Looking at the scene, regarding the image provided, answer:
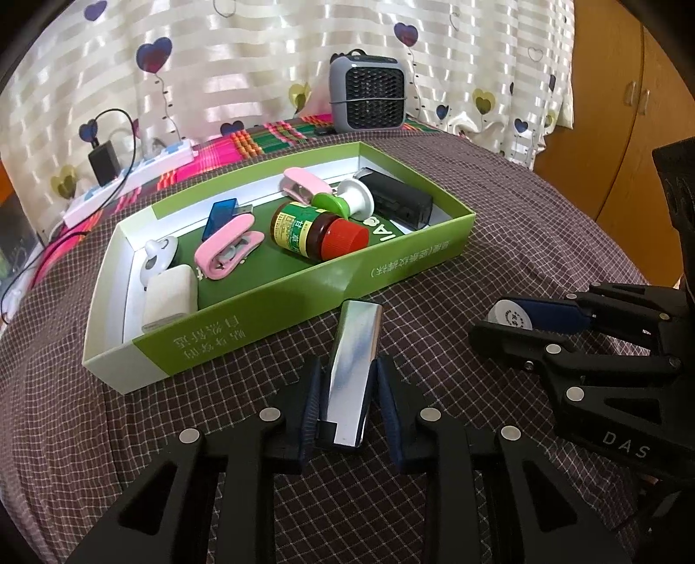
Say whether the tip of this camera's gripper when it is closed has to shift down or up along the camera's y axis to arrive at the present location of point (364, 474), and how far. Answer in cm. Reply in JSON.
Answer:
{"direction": "down", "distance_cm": 4.1}

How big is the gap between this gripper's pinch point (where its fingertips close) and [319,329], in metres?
0.023

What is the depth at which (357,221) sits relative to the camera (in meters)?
0.196

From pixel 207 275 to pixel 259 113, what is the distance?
42.3 centimetres

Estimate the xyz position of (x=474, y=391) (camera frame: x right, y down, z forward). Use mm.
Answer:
(64, 48, 116)

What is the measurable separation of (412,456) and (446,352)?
77 millimetres

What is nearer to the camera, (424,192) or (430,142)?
(424,192)

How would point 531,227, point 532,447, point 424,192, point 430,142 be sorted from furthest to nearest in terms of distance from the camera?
1. point 430,142
2. point 531,227
3. point 424,192
4. point 532,447

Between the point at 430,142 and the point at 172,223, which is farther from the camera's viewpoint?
the point at 430,142

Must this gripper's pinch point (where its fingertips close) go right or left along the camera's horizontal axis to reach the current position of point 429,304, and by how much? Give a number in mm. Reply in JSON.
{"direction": "right", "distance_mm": 48}

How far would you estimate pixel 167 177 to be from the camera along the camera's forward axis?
29.2 centimetres

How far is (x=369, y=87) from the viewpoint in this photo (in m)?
0.287

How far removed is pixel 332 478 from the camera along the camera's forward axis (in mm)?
93

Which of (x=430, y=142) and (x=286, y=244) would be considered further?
(x=430, y=142)

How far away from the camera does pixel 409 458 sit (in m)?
0.063

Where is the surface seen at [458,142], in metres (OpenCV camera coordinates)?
(0.184, -0.251, 0.361)

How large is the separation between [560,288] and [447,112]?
2.000ft

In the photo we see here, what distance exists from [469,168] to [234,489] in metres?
0.363

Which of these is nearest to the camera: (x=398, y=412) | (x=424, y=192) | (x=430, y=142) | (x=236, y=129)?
(x=398, y=412)

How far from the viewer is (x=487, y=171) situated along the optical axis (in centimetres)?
28.5

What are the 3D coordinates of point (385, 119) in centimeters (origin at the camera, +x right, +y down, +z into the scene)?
(5.7, -25.6, 32.7)

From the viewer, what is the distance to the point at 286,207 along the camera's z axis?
0.155 meters

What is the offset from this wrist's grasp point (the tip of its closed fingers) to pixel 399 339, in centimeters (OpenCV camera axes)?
(2.7, -1.1, 0.5)

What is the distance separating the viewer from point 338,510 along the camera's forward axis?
3.28 inches

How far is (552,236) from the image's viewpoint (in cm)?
20.3

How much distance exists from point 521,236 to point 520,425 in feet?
0.537

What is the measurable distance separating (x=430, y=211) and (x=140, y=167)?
41.0 centimetres
